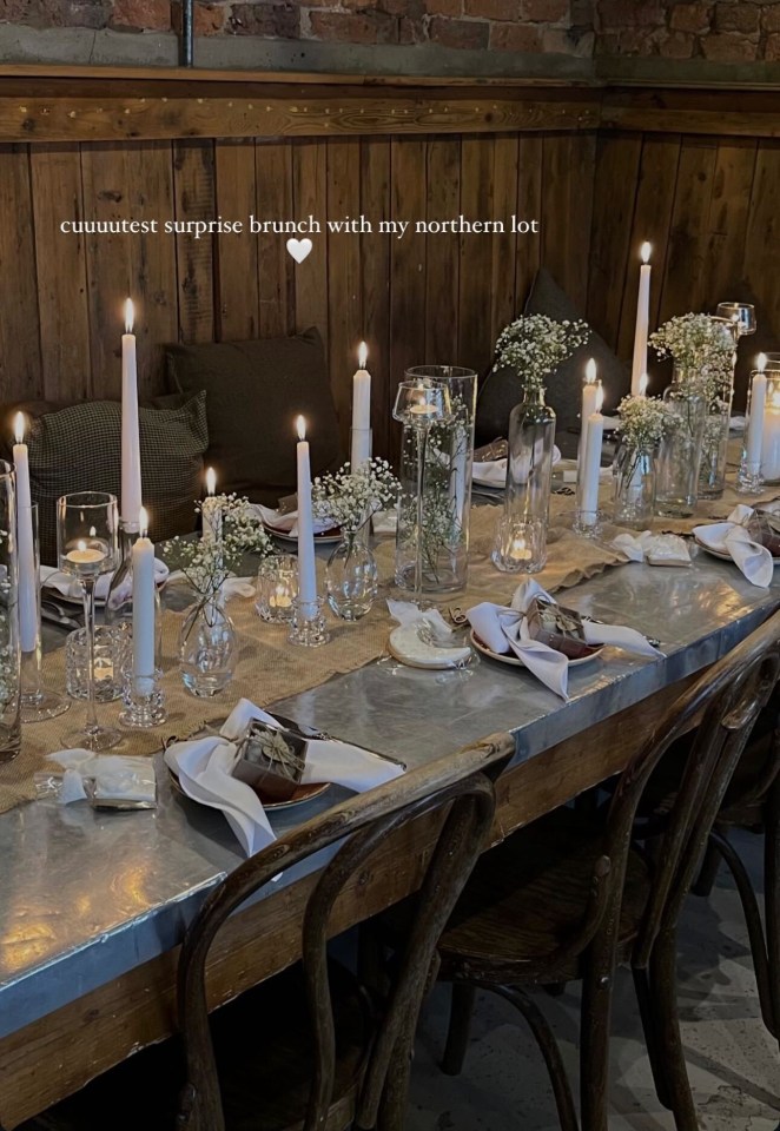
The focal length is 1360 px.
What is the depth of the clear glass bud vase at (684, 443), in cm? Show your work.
Endpoints: (685, 394), (674, 517)
Actual size ≈ 24.3 cm
Size in the image = √((685 - 674)² + (517 - 394)²) = 123 px
Depth = focal length · actual size / size in the image = 1360 · 24.3 / 123 = 268.7 cm
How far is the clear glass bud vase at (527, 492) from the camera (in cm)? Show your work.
Endpoints: (541, 388), (516, 574)
Actual size ≈ 33.2 cm
Size in the image = √((541 - 516)² + (574 - 388)²) = 188 px
Depth = focal length · actual size / size in the image = 1360 · 33.2 / 188 = 240.2 cm
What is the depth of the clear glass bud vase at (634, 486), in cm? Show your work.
Endpoints: (636, 446), (634, 529)
Actual size ≈ 15.9 cm
Size in the image = √((636 - 634)² + (529 - 446)²) = 83 px
Depth = focal length · actual size / size in the image = 1360 · 15.9 / 83 = 260.5 cm
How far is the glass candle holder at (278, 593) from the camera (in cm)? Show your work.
Endpoints: (280, 553), (275, 623)
Actual size ≈ 10.8 cm
Size in the image = √((280 - 275)² + (623 - 553)²) = 70 px
Depth = focal length · actual size / size in the image = 1360 · 10.8 / 70 = 209.8 cm
